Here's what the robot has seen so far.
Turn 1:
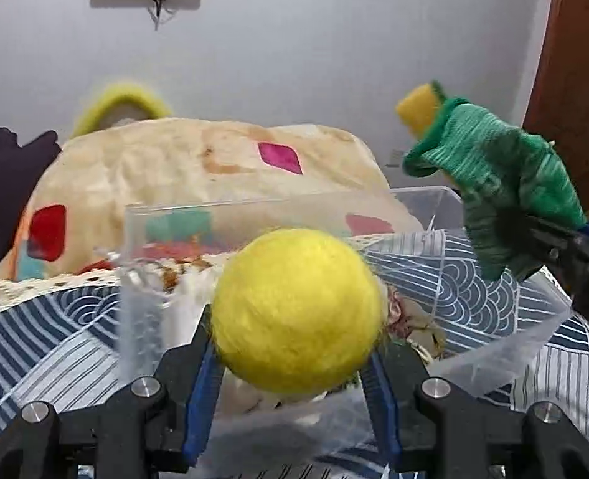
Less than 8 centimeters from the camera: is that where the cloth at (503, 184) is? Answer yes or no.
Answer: No
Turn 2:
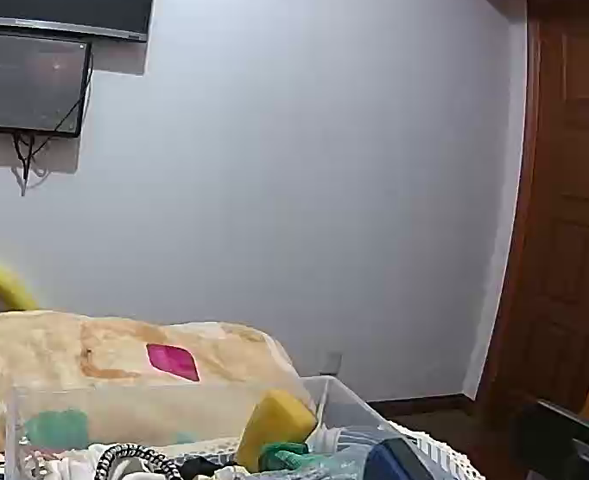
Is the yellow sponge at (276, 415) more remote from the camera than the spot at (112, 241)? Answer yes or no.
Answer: No
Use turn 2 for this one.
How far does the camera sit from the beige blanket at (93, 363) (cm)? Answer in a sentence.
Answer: The distance between the lens and the beige blanket at (93, 363) is 74 centimeters.
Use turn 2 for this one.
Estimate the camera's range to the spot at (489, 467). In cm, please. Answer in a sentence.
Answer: The spot at (489, 467) has a depth from the camera of 191 centimeters.
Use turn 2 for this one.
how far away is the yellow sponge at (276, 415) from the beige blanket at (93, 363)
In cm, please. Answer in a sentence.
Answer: The actual distance between the beige blanket at (93, 363) and the yellow sponge at (276, 415) is close to 48 centimeters.
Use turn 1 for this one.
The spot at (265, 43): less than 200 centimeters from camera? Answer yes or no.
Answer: Yes
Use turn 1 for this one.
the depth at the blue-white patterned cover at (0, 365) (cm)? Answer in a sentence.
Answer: Seen from the camera, the blue-white patterned cover at (0, 365) lies at a depth of 20 centimeters.
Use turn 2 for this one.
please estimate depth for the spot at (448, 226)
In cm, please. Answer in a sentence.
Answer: The distance from the camera to the spot at (448, 226) is 224 centimeters.
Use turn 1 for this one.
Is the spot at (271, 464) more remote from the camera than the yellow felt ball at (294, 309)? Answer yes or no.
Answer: Yes
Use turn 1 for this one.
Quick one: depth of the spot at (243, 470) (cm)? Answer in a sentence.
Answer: Measured from the camera, the spot at (243, 470) is 17 centimeters away.
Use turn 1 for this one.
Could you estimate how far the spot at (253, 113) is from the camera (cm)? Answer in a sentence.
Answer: The distance from the camera to the spot at (253, 113) is 151 centimeters.
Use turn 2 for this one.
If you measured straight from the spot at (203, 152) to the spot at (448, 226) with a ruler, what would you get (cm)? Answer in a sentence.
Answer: The spot at (448, 226) lies at a distance from the spot at (203, 152) of about 113 centimeters.
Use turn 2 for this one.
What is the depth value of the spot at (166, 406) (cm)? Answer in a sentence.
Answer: Seen from the camera, the spot at (166, 406) lies at a depth of 37 centimeters.
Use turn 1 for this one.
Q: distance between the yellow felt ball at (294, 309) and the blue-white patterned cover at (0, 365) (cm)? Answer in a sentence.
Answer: The segment joining the yellow felt ball at (294, 309) and the blue-white patterned cover at (0, 365) has a length of 24 centimeters.
